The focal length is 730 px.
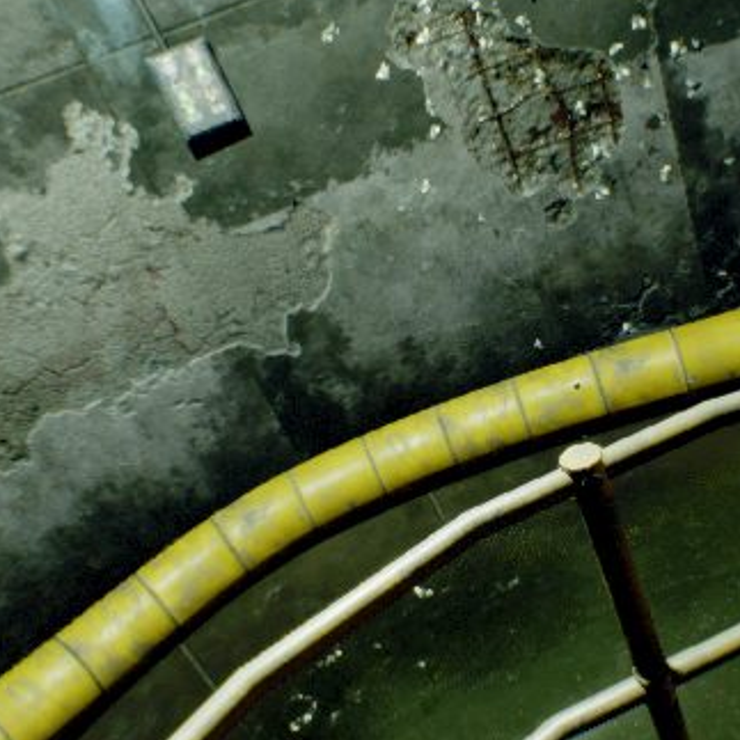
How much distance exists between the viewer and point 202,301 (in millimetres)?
4214

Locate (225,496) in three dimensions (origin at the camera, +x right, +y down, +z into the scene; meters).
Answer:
(-0.84, 0.77, 4.60)

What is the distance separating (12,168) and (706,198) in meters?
3.60

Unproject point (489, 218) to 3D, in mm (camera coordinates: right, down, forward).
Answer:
(711, -873, 4194)

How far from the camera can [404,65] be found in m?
3.84

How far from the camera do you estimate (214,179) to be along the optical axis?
402cm

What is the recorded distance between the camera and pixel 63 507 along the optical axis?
13.7ft

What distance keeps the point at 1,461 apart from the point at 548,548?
2.89 m

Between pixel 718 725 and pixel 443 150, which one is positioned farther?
pixel 443 150

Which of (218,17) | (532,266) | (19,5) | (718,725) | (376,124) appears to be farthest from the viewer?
(532,266)

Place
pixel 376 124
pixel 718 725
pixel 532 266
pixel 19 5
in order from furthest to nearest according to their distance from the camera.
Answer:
pixel 532 266 → pixel 376 124 → pixel 19 5 → pixel 718 725

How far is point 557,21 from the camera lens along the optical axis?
3677 mm

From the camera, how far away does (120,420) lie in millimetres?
4237

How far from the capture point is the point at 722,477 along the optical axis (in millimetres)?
3844

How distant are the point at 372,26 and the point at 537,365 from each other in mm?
2171

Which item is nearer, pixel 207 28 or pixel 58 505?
pixel 207 28

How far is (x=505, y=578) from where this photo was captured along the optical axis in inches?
156

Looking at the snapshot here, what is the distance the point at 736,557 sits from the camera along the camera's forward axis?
3.41 m

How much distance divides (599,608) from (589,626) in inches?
4.4

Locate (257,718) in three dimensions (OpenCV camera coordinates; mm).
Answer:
(-545, 1781, 3836)

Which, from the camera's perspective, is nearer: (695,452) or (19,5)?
(19,5)

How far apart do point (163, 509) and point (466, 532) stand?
3.63 meters

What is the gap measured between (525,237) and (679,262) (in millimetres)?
938
